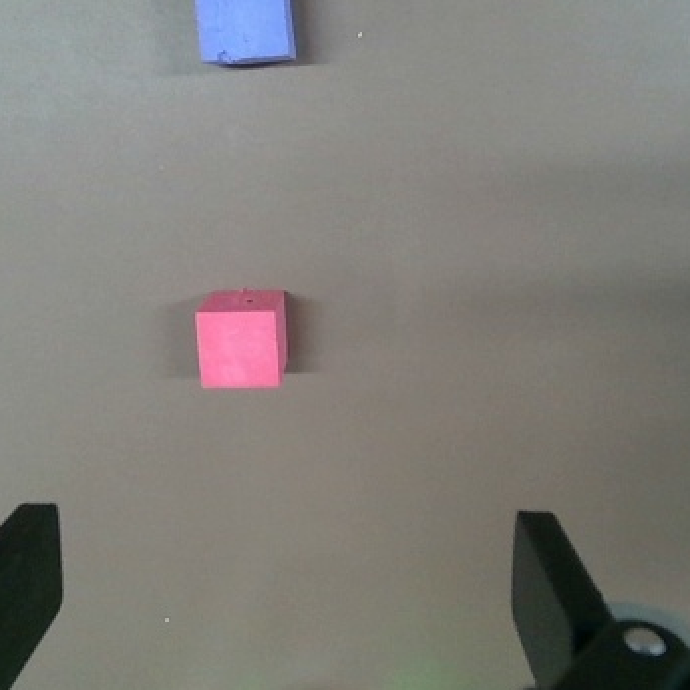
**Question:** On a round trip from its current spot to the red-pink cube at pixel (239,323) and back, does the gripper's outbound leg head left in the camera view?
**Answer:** Yes

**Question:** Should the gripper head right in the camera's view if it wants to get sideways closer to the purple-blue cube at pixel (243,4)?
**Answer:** No

